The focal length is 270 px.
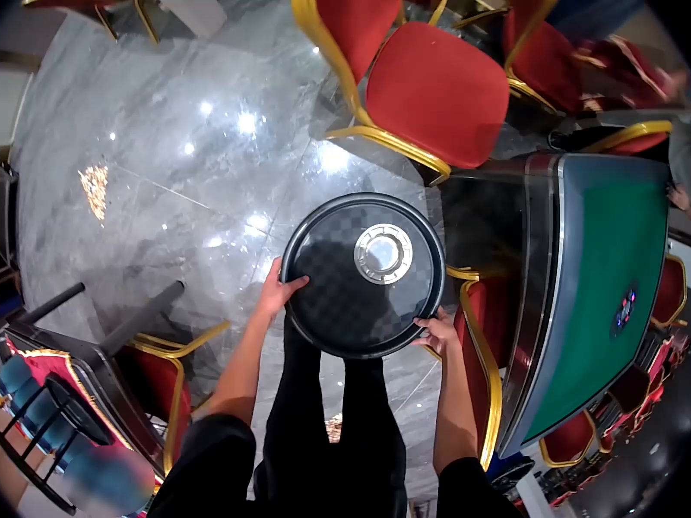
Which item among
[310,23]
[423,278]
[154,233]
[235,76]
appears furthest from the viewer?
[154,233]

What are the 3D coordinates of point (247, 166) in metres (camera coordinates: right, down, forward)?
(-0.400, -0.384, 0.997)

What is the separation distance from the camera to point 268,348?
47.42 inches

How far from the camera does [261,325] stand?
44.4 cm

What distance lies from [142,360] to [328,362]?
88.3 centimetres

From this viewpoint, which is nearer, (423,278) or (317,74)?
(423,278)

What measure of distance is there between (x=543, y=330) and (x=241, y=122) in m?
1.221

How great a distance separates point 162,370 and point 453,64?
1.434 metres

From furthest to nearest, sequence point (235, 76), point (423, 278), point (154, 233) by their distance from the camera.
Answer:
1. point (154, 233)
2. point (235, 76)
3. point (423, 278)

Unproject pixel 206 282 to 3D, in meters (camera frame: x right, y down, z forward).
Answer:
(-0.642, 0.112, 1.107)

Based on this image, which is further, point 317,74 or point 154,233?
point 154,233

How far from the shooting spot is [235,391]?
0.342 metres

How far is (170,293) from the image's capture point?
1013mm

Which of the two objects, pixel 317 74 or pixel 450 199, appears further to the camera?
pixel 450 199

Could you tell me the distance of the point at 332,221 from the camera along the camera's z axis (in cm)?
55.7

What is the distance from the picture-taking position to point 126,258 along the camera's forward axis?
3.343 feet

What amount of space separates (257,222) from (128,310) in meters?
0.907

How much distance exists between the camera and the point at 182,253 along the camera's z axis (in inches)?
41.82

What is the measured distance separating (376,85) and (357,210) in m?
0.398

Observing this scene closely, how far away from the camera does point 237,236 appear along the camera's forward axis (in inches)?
42.78

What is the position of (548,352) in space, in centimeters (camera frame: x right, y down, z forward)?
(48.6, 22.2, 46.4)

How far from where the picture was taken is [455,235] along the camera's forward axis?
1084 mm

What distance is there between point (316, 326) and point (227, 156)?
81.2 centimetres
